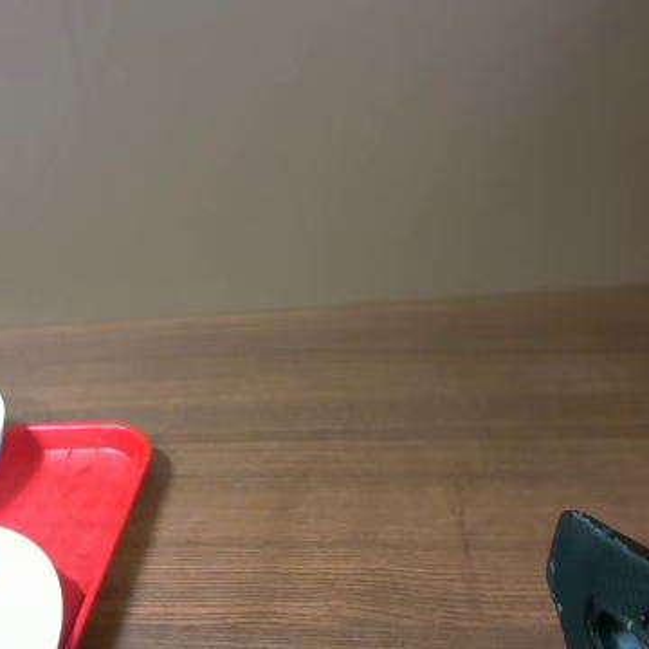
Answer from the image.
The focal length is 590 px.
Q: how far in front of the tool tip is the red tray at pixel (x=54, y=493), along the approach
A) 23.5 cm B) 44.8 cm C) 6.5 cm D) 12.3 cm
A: A
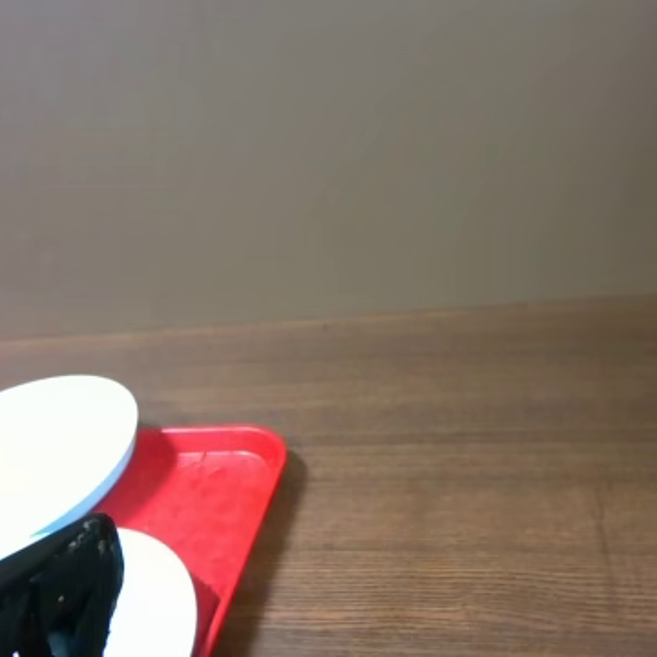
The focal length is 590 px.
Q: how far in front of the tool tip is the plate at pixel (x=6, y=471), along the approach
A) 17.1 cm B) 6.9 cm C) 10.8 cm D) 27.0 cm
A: D
